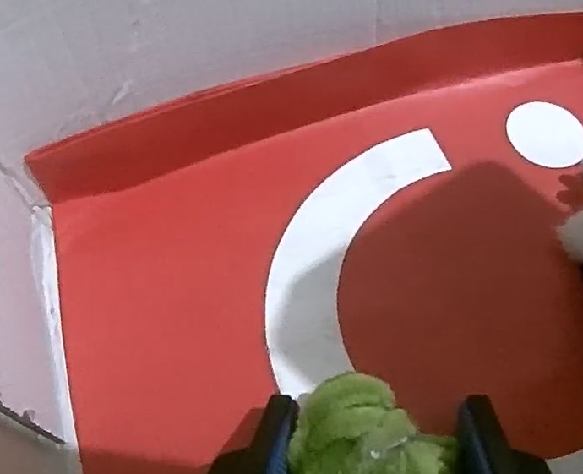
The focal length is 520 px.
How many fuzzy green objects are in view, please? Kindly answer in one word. One
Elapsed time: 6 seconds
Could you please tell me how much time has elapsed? The elapsed time is 6 seconds.
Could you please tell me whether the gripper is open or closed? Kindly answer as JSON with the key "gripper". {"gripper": "open"}
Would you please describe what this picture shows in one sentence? A fuzzy green object sits between two dark gripper fingers, above a red surface with a white curved band and a white round spot, with pale surfaces around the edges.
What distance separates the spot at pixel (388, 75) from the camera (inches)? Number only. 7.0
